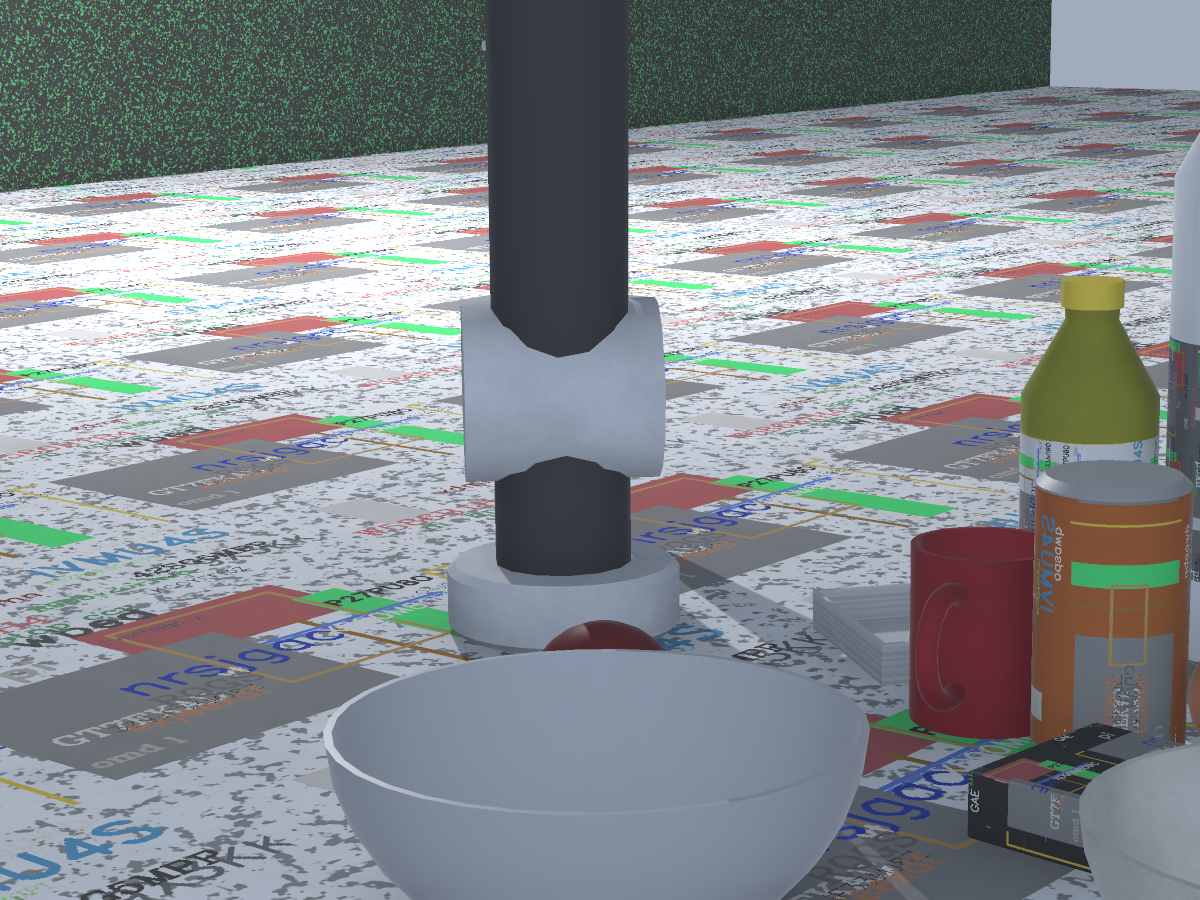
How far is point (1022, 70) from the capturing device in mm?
5951

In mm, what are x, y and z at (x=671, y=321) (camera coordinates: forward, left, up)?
(2359, -67, 120)

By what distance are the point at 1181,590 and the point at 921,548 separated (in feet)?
0.392

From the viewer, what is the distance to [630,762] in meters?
0.984

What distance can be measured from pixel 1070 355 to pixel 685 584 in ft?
0.921

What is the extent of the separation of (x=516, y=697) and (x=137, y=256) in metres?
2.024

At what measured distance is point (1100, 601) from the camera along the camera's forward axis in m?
1.052

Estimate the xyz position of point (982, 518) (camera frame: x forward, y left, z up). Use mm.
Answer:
(1537, -233, -42)

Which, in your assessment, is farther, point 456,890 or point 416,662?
point 416,662

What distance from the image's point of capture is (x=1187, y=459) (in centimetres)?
121.5

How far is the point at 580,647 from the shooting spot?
3.423 feet

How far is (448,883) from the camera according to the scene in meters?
0.834

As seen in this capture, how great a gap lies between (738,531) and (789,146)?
292.7 cm

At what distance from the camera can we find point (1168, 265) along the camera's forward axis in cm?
271.3

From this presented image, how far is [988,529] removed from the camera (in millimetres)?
1159

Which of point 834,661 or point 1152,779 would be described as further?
point 834,661

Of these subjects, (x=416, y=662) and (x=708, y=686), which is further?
(x=416, y=662)
